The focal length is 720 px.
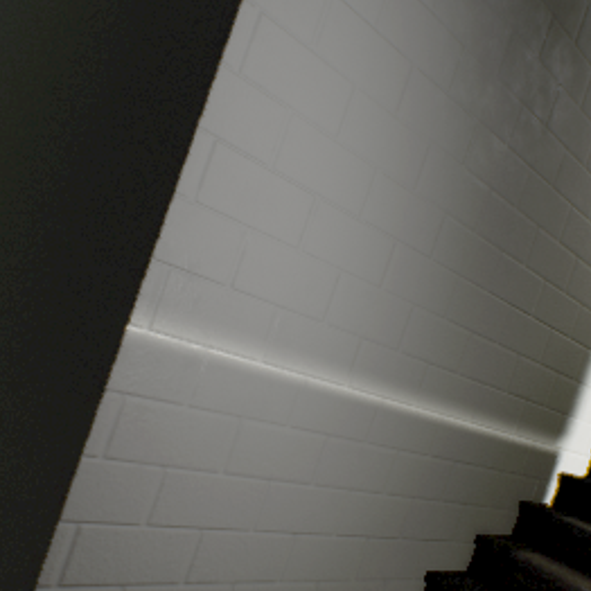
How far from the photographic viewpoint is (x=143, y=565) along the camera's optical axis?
6.23 feet

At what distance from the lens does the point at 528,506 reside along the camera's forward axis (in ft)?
10.8

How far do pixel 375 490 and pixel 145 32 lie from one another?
6.98 feet

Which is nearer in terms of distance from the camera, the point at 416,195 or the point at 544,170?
the point at 416,195

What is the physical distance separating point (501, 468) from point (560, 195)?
3.91 ft

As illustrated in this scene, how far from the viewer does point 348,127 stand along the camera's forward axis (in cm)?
209

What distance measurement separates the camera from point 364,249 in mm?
2239

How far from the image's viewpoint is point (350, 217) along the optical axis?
2.17 m

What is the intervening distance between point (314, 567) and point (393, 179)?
131cm

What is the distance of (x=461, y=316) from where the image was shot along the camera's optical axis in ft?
8.80

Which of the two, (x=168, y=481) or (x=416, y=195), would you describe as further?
(x=416, y=195)

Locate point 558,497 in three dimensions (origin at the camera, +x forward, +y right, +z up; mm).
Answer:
(3547, 1300, -1006)

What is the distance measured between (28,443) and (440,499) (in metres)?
2.43

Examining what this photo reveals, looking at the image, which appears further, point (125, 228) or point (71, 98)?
point (125, 228)

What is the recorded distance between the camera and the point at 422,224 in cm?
241

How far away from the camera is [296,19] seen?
1.88 meters

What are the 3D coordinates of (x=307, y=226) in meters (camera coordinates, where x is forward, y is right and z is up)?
(2.06, 0.03, 0.19)

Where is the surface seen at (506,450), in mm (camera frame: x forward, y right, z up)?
(3142, 922, -681)

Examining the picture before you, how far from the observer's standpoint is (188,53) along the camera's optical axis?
71cm

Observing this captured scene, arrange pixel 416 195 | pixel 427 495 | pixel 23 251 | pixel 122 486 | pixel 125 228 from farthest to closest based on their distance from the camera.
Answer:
pixel 427 495 > pixel 416 195 > pixel 122 486 > pixel 125 228 > pixel 23 251

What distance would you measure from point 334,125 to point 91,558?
1325mm

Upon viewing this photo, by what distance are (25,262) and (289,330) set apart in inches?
57.5

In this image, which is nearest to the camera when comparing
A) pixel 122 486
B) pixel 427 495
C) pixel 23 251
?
pixel 23 251
